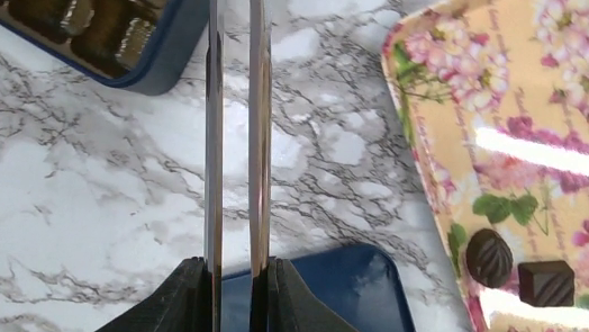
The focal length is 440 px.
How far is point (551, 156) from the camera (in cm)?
26.2
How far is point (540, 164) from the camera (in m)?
0.26
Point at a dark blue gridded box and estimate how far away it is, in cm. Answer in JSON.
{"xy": [115, 5], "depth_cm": 26.2}
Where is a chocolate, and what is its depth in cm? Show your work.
Pixel: (490, 260)
Endpoints: (470, 240), (508, 278)
Apparent span = √((508 − 470)² + (278 − 240)²) = 54 px
Physical span ≈ 3.1 cm
Distance from the camera = focal length × physical span ÷ apparent span = 440 × 3.1 ÷ 54 = 25.3 cm
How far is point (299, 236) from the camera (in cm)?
29.7
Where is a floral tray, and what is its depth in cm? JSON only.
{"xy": [499, 72], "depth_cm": 25.9}
